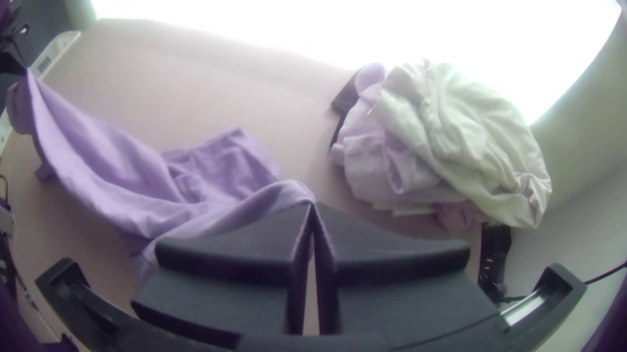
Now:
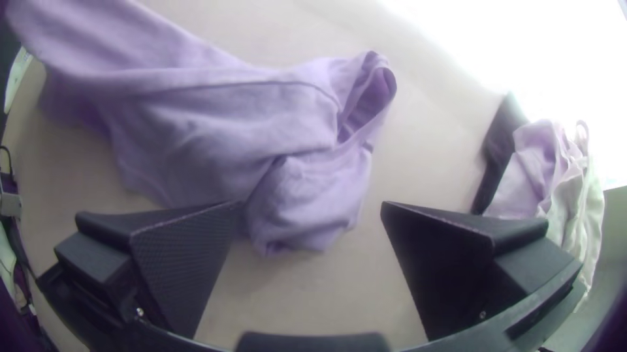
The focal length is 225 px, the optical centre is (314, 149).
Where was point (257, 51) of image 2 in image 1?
[168, 87]
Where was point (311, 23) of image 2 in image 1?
[198, 66]
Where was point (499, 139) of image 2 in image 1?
[350, 96]
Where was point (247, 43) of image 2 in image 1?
[163, 84]
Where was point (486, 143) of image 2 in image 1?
[335, 102]
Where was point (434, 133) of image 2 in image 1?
[280, 105]
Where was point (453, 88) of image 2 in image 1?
[299, 76]
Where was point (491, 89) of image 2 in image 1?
[342, 68]
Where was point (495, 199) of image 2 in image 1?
[342, 130]
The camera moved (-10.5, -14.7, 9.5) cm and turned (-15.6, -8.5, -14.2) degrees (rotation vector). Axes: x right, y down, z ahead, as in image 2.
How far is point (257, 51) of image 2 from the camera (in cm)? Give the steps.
Match in image 1: (168, 87)
Lens distortion: too large to triangulate
Estimated depth ≈ 20.9 cm
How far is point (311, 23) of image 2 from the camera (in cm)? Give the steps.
Match in image 1: (198, 66)
Lens distortion: too large to triangulate
Estimated depth ≈ 22.5 cm
